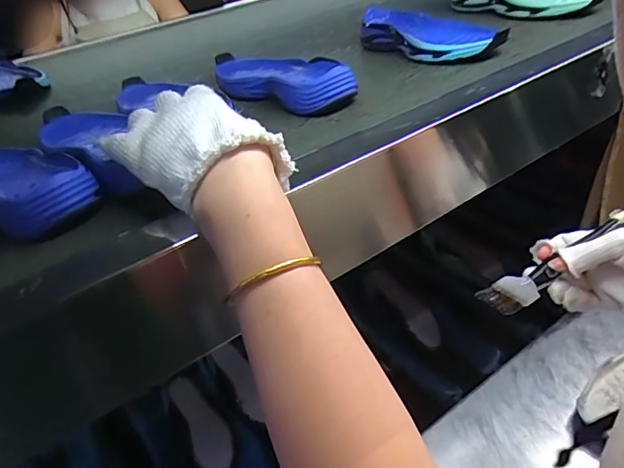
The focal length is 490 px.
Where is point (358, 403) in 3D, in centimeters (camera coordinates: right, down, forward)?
(2.3, 8.4, 24.1)

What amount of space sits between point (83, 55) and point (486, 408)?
947 mm

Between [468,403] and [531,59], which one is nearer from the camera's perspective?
[531,59]

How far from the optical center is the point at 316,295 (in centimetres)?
26.9

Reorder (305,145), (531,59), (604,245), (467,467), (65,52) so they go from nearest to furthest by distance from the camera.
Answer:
(305,145), (604,245), (531,59), (467,467), (65,52)

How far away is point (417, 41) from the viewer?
577 mm

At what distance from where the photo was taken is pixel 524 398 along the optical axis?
25.96 inches

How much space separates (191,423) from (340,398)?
1.712ft

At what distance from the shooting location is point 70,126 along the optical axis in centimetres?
47.9

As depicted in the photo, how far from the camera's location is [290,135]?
1.412 ft

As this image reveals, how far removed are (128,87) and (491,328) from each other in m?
0.711

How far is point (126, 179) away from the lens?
359 millimetres

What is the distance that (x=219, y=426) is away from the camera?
69.9cm

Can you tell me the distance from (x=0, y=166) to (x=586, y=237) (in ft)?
1.812

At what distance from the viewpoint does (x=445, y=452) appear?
61.3cm

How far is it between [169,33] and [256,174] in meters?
0.872

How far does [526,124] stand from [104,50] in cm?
80.4

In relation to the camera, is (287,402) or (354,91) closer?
(287,402)

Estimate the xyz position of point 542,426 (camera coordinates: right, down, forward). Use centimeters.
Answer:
(29.4, 24.5, 61.9)

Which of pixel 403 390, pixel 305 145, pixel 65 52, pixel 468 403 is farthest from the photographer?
pixel 65 52

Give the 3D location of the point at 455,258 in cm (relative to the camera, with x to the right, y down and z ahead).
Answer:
(27.2, 4.6, 92.4)

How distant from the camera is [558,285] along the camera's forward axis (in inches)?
18.81

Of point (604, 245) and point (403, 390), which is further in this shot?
point (403, 390)
